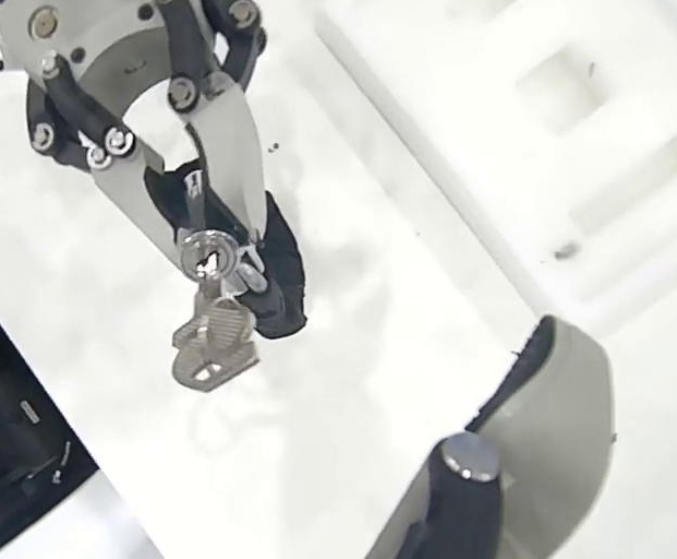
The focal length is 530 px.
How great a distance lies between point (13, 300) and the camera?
42.0cm

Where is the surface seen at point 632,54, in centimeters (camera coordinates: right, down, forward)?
(20.4, -15.9, 42.1)

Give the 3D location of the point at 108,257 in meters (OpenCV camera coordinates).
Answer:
(-0.201, -0.021, 0.427)

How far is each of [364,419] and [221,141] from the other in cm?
32.7

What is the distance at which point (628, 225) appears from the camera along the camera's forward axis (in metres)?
0.419

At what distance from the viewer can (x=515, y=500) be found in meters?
0.089

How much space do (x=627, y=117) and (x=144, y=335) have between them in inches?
15.87

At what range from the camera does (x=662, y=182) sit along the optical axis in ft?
1.386

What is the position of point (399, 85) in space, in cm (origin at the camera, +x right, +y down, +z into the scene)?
(4.1, -13.9, 40.0)

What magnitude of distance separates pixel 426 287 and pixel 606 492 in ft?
0.696

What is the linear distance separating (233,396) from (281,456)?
0.065 meters

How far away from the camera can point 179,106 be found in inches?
6.17

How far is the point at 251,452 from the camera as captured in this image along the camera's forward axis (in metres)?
0.434

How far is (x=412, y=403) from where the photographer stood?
44.2cm

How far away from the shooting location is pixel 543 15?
0.418 meters

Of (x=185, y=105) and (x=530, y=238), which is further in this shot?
(x=530, y=238)

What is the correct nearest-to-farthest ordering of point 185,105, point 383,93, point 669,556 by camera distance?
point 185,105 < point 383,93 < point 669,556

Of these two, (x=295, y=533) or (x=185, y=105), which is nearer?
(x=185, y=105)

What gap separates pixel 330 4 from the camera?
0.397 m

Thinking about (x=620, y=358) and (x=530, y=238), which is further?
(x=620, y=358)

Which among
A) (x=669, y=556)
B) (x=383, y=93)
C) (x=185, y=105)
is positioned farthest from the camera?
(x=669, y=556)

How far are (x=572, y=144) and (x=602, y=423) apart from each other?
365 millimetres

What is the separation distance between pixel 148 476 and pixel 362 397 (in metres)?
0.198
